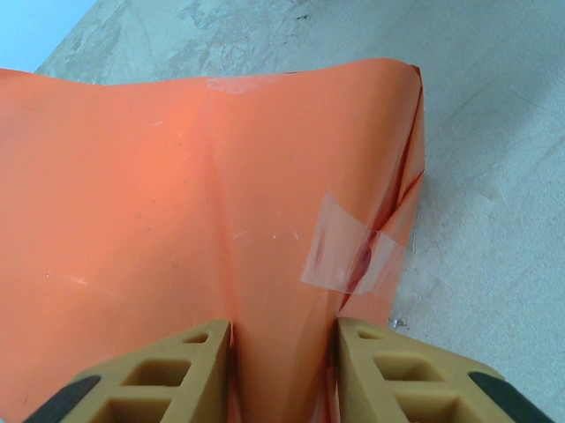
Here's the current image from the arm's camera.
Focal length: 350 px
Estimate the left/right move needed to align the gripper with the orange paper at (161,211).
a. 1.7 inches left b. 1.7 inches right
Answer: a. 1.7 inches left
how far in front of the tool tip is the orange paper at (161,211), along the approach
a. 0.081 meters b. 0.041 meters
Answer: b. 0.041 meters
